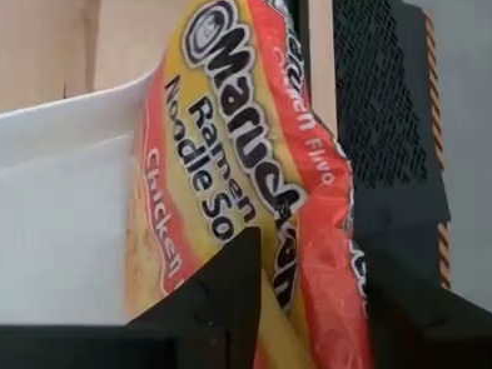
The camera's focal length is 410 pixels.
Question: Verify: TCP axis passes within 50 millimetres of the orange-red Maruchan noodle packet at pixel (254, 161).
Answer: yes

